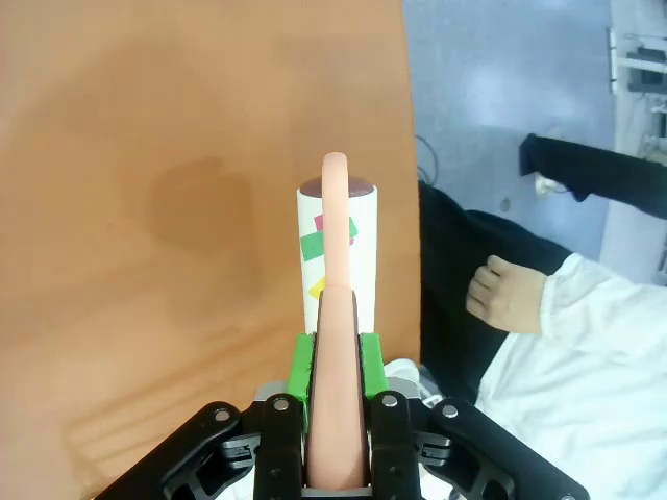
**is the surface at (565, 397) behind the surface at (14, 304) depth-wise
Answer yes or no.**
Yes.

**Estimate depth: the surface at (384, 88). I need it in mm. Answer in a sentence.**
The photo places the surface at (384, 88) at a depth of 282 mm.

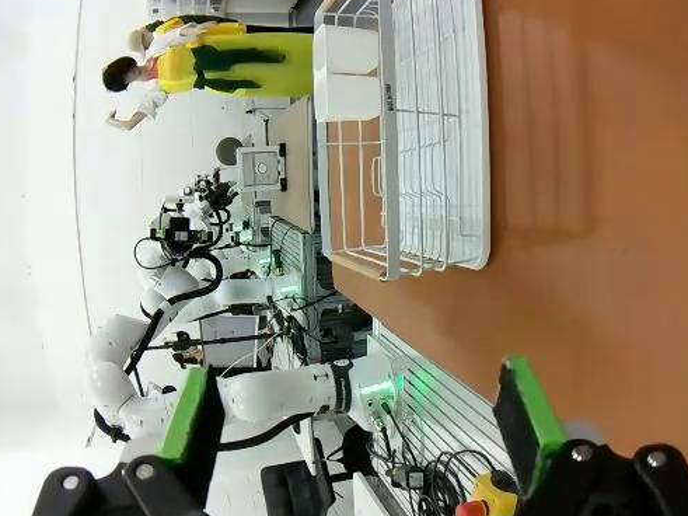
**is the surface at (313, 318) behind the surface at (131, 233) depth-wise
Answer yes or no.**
No.

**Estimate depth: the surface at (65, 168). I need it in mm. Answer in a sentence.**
The photo places the surface at (65, 168) at a depth of 3800 mm.

